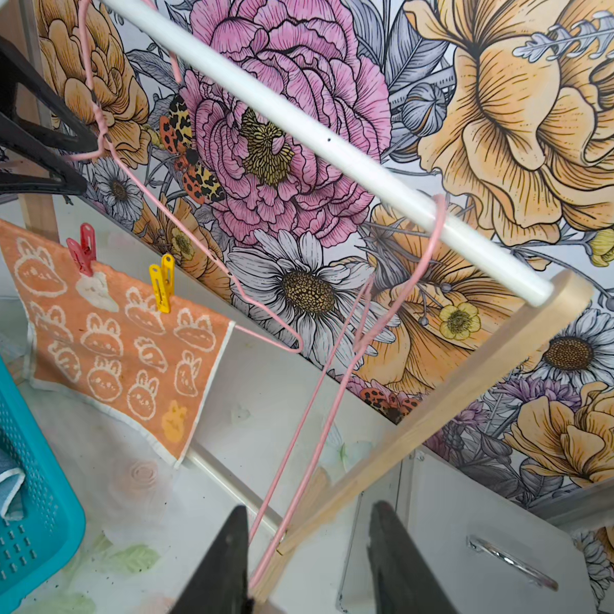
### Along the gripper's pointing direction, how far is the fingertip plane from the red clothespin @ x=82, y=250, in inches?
10.3 inches.

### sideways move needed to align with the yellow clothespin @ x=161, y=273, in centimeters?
Left: 15.0 centimeters.

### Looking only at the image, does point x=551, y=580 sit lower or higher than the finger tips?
Lower.

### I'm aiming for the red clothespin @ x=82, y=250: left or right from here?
Left.

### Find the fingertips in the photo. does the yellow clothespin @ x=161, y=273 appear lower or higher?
Higher.

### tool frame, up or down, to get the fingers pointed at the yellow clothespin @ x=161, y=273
Down.

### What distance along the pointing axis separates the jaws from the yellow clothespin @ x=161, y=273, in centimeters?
25.8 centimeters.

